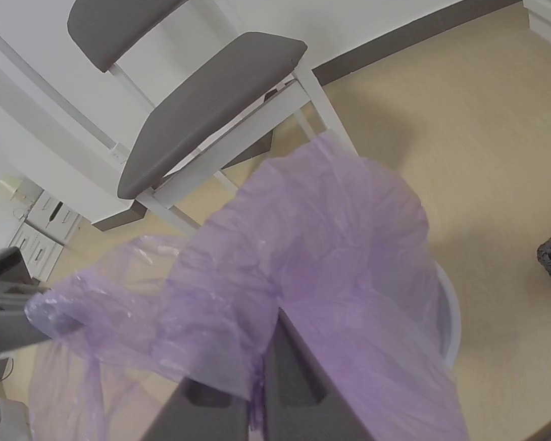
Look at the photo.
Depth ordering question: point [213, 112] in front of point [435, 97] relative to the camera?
Yep.
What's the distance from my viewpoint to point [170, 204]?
About 44.4 cm.
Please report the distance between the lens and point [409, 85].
About 74.9 cm from the camera.
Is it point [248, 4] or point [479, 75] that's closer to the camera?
I'd say point [479, 75].
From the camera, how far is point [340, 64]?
93.5 cm, roughly.
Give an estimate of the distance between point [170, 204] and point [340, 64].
approx 90.3 cm
